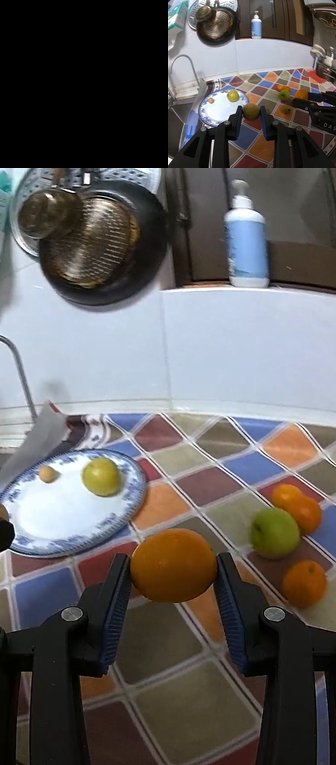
Need to know how much deeper the spot at (195,68) is than the dull brown-green round fruit at (251,111).
Options: 13.0 cm | 41.0 cm | 27.9 cm | 19.0 cm

27.9 cm

In this image, is the spot at (219,44) over 20 cm away from the camera?
Options: No | Yes

Yes

What's the distance to the spot at (252,92) from the camera position?
Options: 69.2 cm | 38.6 cm | 222.5 cm | 124.1 cm

38.6 cm

Out of the spot at (201,91) and the spot at (319,81), which one is the farther away?
Options: the spot at (319,81) | the spot at (201,91)

the spot at (319,81)

Which of the two, the spot at (270,87) or the spot at (287,117), is further from the camera?
Options: the spot at (270,87) | the spot at (287,117)

the spot at (270,87)

Estimate the real-world distance between the dull brown-green round fruit at (251,111) and the spot at (287,117).
Options: 13.4 cm | 20.9 cm

20.9 cm

